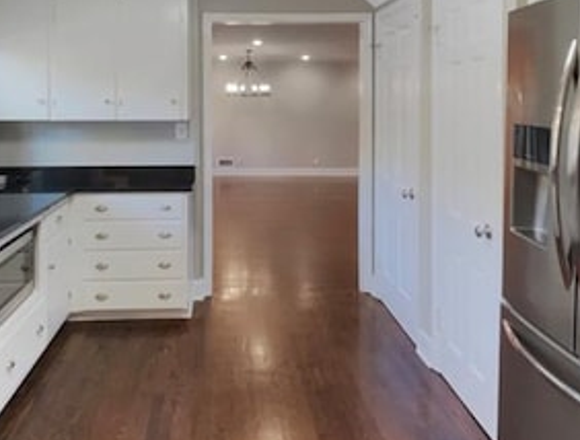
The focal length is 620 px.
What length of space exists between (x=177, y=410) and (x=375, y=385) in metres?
1.02

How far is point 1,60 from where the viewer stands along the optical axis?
3.87 metres

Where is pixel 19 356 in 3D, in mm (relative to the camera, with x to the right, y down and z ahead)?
(-1283, 634, 2920)

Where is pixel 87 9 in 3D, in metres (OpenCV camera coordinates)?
(-1.35, -1.40, 3.91)

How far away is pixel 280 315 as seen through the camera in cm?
435

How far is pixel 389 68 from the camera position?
4270mm

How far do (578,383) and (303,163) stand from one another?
11.1m

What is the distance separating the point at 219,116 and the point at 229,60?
125cm

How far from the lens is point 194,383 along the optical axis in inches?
129

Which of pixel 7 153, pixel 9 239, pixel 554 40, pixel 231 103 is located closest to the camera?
pixel 554 40

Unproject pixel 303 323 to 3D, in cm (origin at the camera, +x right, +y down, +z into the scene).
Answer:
(7, 67, 422)

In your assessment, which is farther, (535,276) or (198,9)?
(198,9)

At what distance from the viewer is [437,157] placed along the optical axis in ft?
11.0

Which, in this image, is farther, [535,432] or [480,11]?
[480,11]

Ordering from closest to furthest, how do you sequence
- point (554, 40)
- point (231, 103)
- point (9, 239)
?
point (554, 40) → point (9, 239) → point (231, 103)

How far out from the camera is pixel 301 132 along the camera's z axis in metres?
12.6

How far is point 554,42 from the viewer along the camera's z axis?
181cm

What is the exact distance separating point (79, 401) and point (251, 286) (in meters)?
2.17

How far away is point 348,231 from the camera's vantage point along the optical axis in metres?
7.28

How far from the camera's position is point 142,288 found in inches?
160

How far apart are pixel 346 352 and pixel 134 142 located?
6.64 ft

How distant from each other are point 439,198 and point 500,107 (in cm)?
85

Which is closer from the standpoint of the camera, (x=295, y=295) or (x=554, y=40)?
(x=554, y=40)
